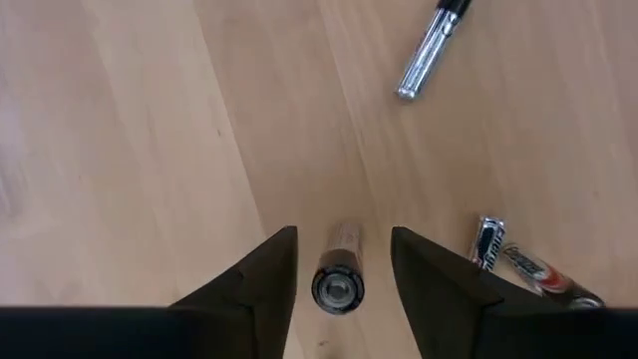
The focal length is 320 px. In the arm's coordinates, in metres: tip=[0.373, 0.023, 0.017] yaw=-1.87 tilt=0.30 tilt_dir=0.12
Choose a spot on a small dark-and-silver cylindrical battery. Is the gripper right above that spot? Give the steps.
Small dark-and-silver cylindrical battery: at (339, 289)
Where the gripper would land: (351, 239)
Gap right in the image ≈ -0.002 m
Gap up in the image ≈ -0.006 m
Image right, in the arm's axes = (cos(yaw), sin(yaw)) = (cos(-1.87), sin(-1.87)) = (-0.295, -0.956)
Image up, in the arm's axes = (-sin(yaw), cos(yaw)) = (0.956, -0.295)
Move = gap right · image right + gap up · image up = -0.002 · (-0.295, -0.956) + (-0.006) · (0.956, -0.295) = (-0.005, 0.004) m
Target = tip + move = (0.373, 0.023) + (-0.005, 0.004) = (0.368, 0.027) m
Length of the move = √((-0.005)² + 0.004²) = 0.006 m
Lined up (within 0.02 m)? 0.006 < 0.02, so yes
